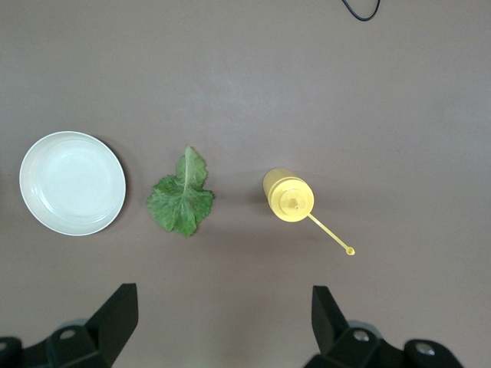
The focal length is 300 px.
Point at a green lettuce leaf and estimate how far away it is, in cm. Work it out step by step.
Pixel: (183, 195)
Edges: (160, 225), (206, 170)
Size in the image = sqrt((206 - 160)^2 + (225 - 170)^2) = 72 px
Actual size ≈ 14.0 cm
Distance from the camera = focal length * actual size / size in the image = 300 * 14.0 / 72 = 58.3 cm
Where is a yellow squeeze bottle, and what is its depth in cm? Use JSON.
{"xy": [288, 194], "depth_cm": 40.9}
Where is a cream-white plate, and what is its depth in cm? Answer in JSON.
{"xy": [74, 183], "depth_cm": 56.9}
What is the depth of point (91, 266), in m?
0.600
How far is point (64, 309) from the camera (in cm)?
61.3
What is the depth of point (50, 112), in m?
0.555
